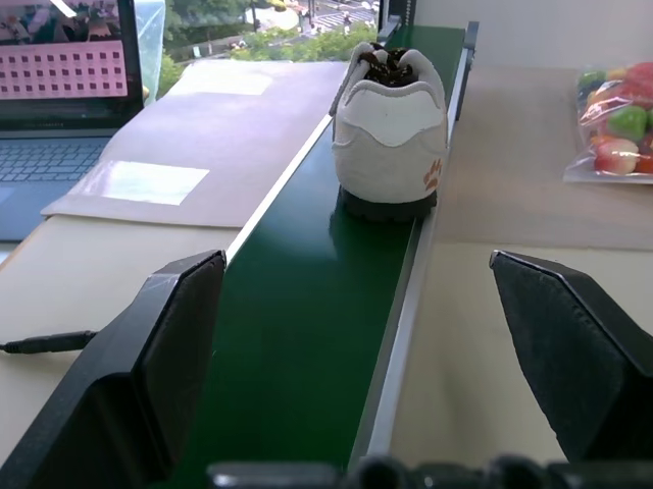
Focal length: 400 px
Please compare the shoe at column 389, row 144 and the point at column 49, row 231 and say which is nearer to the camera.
The shoe at column 389, row 144 is closest.

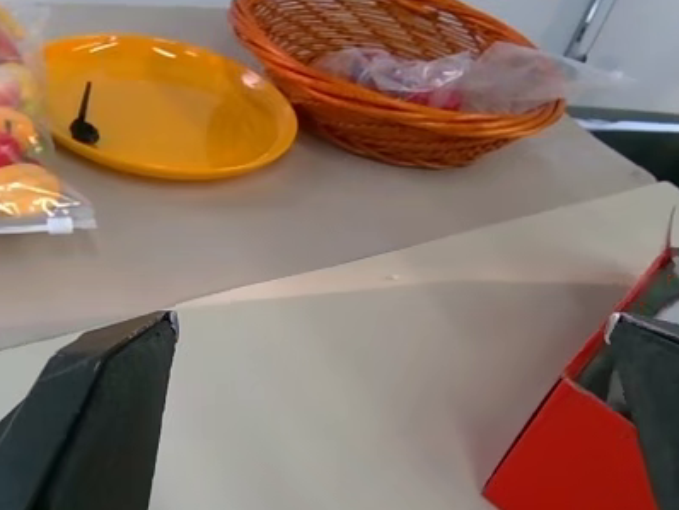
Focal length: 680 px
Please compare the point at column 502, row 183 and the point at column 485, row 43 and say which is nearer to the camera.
The point at column 502, row 183 is closest.

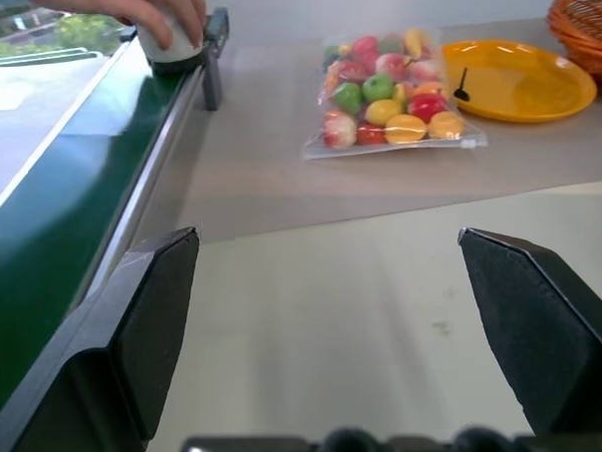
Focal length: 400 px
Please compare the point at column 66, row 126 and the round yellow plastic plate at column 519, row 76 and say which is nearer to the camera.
The point at column 66, row 126 is closest.

